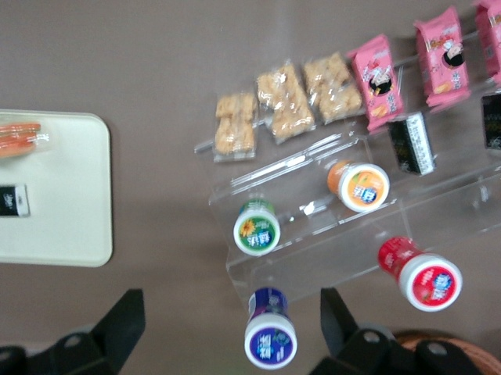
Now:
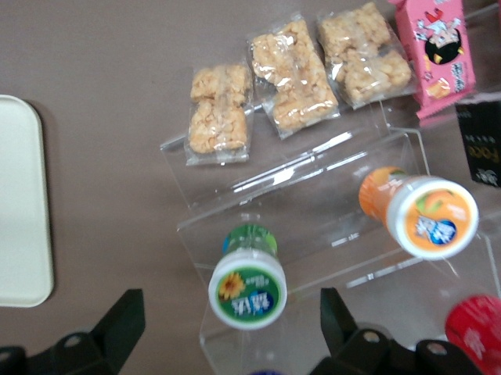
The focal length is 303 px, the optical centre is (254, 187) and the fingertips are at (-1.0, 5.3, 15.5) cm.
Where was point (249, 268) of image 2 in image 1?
[257, 216]
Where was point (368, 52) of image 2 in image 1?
[334, 87]
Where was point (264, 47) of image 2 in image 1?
[265, 83]
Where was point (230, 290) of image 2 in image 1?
[246, 230]
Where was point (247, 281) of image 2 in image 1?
[256, 225]
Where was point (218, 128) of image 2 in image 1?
[234, 137]
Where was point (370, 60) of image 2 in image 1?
[335, 92]
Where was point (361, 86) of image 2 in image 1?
[329, 110]
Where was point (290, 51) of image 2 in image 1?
[282, 86]
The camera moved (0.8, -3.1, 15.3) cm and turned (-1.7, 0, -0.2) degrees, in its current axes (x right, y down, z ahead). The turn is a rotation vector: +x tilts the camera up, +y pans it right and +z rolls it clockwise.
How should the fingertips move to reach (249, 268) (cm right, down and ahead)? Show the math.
Match in image 1: (257, 216)
Lens distortion: small
Without the rotation = (257, 216) rotated by (1.7, 0, 0.2) degrees = (257, 207)
Shift in y = 207 - 268 = -61 px
Pixels from centre = 207 - 187 = 20 px
Depth = (focal length * move down - pixels from centre * move ahead) / shift = (303 * (-3.1) - 20 * 15.3) / (-61) = (-939.3 - 306) / (-61) = -1245.3 / (-61) = 20.4 cm
Right of the camera = (x - centre x) * depth / focal length = (249 - 254) * 20.4 / 303 = -0.3 cm
Down from the camera = (y - centre y) * depth / focal length = (268 - 187) * 20.4 / 303 = 5.5 cm
Offset = (right, down, depth) - fingertips = (-0.3, 5.5, 20.4) - (-1.0, 5.3, 15.5) = (0.7, 0.2, 4.9) cm
Between the fingers? no
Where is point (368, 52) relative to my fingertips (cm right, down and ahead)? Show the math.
Match in image 1: (334, 87)
Lens distortion: small
Without the rotation = (334, 87) rotated by (1.7, 0, 0.2) degrees = (335, 77)
Shift in x = 335 - 368 = -33 px
Pixels from centre = 335 - 254 = 81 px
Depth = (focal length * move right - pixels from centre * move ahead) / shift = (303 * 0.8 - 81 * 15.3) / (-33) = (242.4 - 1239.3) / (-33) = -996.9 / (-33) = 30.2 cm
Right of the camera ≈ 11.5 cm
Down from the camera ≈ -13.7 cm
Offset = (right, down, depth) - fingertips = (11.5, -13.7, 30.2) - (-1.0, 5.3, 15.5) = (12.5, -19.0, 14.7) cm
Between the fingers? no
